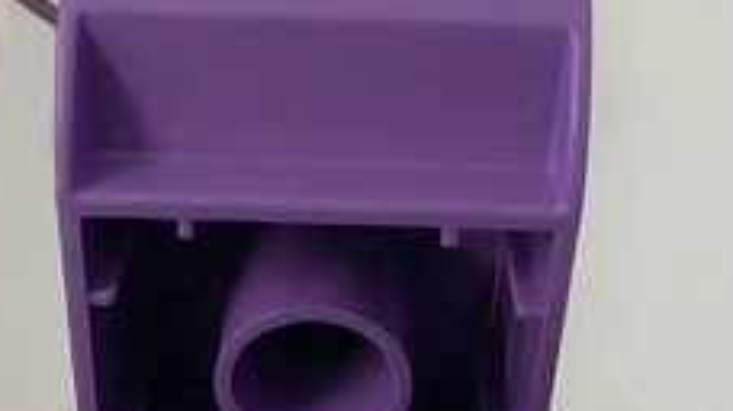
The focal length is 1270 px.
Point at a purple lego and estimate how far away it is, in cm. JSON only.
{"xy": [323, 94], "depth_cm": 8.2}
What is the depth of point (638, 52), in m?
0.48
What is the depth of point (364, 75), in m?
0.08
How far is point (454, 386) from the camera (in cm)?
10.1
